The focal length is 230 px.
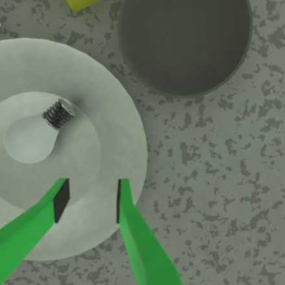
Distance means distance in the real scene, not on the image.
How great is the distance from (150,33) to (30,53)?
13.8 centimetres

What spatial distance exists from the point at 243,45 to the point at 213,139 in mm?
113

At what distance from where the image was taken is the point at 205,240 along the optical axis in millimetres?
322

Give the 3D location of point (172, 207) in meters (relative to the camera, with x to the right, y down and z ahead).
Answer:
(0.040, 0.086, 0.310)

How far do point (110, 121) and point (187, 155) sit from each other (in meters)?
0.108

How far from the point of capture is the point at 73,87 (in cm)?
26.6

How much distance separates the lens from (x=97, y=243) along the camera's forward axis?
0.951 ft

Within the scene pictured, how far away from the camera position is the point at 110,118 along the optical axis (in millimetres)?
273

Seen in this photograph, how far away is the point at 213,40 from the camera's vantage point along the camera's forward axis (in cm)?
26.7

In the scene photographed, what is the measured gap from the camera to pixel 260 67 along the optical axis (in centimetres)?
28.5

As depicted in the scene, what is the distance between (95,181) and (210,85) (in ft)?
0.588

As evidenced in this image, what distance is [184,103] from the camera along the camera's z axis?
28.7 centimetres

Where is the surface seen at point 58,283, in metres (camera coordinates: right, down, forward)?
(-0.118, 0.197, 0.320)

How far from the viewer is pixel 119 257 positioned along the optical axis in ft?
1.045

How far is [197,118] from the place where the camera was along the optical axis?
0.956ft

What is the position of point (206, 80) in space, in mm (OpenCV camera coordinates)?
(71, -68, 257)

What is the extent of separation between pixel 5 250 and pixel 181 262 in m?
0.296
